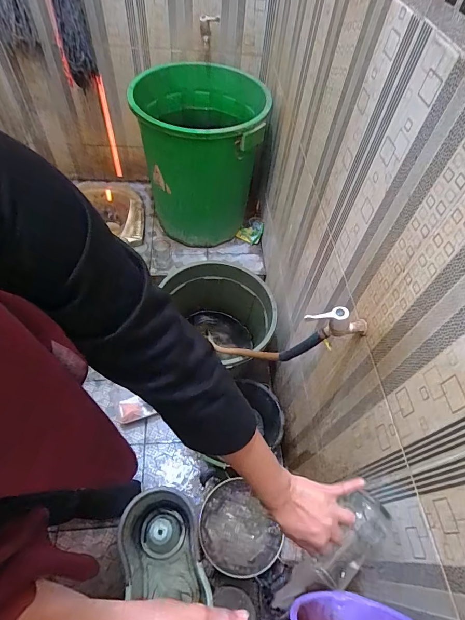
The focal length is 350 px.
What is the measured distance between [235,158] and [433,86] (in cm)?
81.1

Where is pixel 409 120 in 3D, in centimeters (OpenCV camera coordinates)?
(25.7, -27.6, 50.4)

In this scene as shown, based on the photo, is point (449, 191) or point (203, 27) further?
point (203, 27)

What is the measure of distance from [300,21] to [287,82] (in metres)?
0.17

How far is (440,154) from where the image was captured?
452mm

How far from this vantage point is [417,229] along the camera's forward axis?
19.36 inches

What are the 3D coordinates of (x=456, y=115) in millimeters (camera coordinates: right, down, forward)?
(274, -238, 423)

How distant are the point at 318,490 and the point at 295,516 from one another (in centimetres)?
4.8

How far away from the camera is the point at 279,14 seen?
4.270 ft

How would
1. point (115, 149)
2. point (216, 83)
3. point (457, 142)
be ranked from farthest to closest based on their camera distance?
point (115, 149), point (216, 83), point (457, 142)

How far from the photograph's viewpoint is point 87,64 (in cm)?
126.2

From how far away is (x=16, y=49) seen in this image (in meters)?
1.23

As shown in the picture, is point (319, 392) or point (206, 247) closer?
point (319, 392)

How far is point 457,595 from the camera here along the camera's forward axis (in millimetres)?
430

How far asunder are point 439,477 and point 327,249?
1.719 ft

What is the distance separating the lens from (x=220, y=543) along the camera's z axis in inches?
39.54

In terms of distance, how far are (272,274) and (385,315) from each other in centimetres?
81.5

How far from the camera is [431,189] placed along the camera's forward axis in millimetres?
464

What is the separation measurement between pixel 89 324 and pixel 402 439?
1.644 feet

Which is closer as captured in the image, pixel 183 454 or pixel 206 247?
pixel 183 454

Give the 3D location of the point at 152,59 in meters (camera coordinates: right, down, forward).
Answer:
(-0.314, -0.987, 1.363)

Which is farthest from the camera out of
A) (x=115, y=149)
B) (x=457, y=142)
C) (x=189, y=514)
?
(x=115, y=149)

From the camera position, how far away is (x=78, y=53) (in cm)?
116.0
